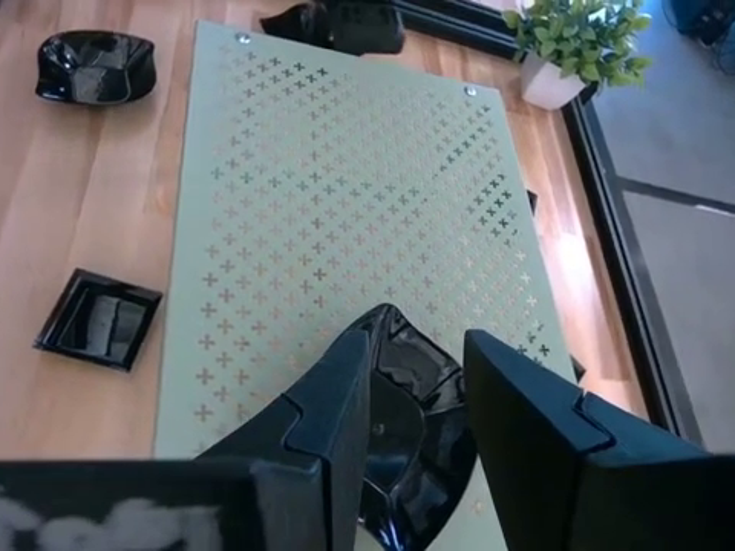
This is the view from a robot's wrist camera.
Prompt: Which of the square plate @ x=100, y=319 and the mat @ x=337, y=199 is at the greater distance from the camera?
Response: square plate

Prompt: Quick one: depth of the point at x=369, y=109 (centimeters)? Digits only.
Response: 33.7

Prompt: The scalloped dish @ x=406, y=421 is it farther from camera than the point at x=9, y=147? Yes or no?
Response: No

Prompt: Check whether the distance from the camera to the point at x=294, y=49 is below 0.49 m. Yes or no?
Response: Yes

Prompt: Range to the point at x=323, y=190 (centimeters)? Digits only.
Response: 29.4

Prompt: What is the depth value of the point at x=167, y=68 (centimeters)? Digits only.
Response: 48.3

